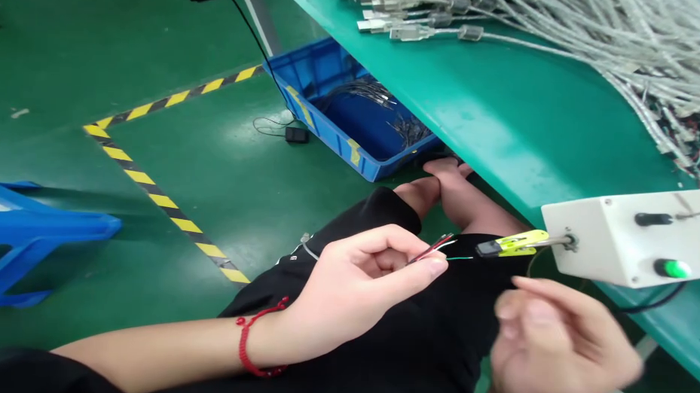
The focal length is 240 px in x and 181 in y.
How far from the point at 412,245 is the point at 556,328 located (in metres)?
0.105

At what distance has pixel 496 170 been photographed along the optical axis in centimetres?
22.6

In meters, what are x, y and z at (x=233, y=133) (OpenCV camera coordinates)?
(-0.445, -0.329, 1.022)

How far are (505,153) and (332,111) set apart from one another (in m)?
0.901

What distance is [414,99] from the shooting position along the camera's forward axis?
24.5 cm

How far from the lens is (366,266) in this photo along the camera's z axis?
198mm

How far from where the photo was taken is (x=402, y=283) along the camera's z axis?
0.151 metres

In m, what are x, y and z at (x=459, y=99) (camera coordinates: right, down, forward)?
(0.120, -0.141, 0.246)

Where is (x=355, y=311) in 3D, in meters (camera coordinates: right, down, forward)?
(0.004, 0.100, 0.153)

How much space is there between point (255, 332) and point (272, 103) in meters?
1.120

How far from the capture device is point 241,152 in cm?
98.1

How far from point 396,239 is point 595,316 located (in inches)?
5.45

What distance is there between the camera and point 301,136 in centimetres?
100.0

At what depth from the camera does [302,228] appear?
2.918 feet

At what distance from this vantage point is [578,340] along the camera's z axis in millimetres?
134

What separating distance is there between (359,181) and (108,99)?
103.4 centimetres

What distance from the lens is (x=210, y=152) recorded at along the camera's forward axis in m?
0.988
